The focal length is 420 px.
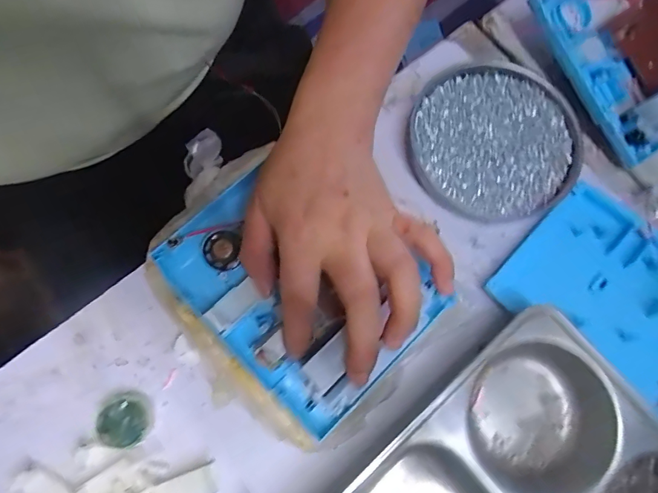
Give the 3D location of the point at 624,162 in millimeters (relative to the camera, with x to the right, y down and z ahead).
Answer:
(246, -70, 346)

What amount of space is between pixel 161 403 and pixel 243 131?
0.236 m

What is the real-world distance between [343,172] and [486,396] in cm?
19.8

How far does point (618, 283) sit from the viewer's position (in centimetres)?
31.7

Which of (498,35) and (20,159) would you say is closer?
(20,159)

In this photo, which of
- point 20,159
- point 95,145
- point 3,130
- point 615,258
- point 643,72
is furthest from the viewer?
point 643,72

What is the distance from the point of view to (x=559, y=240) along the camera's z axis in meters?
0.335

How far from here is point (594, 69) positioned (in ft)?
1.146

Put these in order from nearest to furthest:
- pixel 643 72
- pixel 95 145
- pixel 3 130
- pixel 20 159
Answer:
1. pixel 3 130
2. pixel 20 159
3. pixel 95 145
4. pixel 643 72

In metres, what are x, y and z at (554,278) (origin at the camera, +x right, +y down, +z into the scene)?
(0.174, 0.024, 0.321)

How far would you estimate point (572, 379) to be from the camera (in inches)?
11.39

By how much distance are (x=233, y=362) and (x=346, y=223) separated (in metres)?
0.116

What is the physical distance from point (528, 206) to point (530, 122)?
7.6cm

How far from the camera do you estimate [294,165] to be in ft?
0.823

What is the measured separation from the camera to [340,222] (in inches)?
9.23

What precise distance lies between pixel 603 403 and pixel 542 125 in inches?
8.52

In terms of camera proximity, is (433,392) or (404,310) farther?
(433,392)

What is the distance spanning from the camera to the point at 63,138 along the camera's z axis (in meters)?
0.252

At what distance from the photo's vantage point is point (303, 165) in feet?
0.818

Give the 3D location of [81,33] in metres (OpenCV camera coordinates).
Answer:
(-0.124, -0.107, 0.214)

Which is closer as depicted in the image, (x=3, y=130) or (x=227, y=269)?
(x=3, y=130)

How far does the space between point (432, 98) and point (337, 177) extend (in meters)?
0.158

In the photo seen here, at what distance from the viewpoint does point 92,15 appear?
21.1 centimetres
